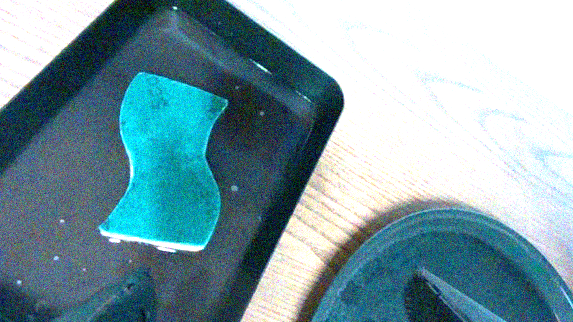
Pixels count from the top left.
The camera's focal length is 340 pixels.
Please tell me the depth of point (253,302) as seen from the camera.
255 millimetres.
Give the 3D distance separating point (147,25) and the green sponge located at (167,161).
Approximately 128 millimetres.
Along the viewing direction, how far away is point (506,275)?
I'd say 355 millimetres.
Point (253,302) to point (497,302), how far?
Straight line: 257 millimetres.
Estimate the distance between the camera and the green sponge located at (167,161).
It's about 230 millimetres away.
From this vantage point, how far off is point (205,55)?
It's 293 millimetres away.
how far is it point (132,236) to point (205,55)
Around 163 millimetres.
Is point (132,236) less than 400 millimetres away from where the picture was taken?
yes
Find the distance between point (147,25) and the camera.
It's about 280 millimetres away.
